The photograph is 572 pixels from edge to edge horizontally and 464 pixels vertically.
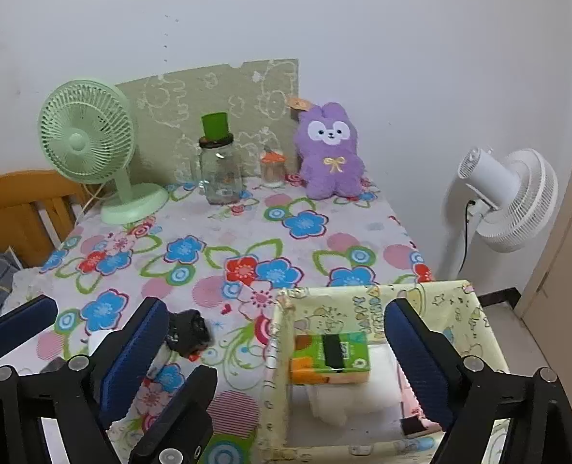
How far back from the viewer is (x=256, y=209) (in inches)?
23.34

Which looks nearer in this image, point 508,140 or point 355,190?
point 355,190

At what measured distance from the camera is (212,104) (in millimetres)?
633

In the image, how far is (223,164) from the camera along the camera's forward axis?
22.59 inches

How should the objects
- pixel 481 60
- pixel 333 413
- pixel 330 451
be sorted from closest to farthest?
pixel 330 451 < pixel 333 413 < pixel 481 60

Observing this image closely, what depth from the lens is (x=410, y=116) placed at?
0.668m

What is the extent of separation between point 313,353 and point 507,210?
63.4 cm

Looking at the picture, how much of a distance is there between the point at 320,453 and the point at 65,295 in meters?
0.466

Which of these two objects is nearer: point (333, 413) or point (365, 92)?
point (333, 413)

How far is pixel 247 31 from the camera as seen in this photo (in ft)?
1.782

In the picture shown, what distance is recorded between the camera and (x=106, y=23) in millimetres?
479

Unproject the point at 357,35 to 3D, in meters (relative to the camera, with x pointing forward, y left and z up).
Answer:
(0.556, -0.166, 0.444)

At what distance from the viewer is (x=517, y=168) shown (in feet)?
1.919

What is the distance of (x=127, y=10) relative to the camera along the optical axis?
473mm

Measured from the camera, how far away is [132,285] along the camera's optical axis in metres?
0.421

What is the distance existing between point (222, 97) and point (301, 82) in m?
0.187

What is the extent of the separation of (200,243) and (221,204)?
137 mm

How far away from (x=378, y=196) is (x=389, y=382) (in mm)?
433

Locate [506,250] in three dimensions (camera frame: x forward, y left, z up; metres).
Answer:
(0.604, -0.558, -0.052)

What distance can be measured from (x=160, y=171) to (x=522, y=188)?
91.9cm

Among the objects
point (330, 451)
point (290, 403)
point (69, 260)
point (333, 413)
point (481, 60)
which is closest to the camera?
point (330, 451)

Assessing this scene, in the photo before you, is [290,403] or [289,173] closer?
[290,403]

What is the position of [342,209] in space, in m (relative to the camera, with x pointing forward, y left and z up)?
(0.575, -0.110, 0.044)
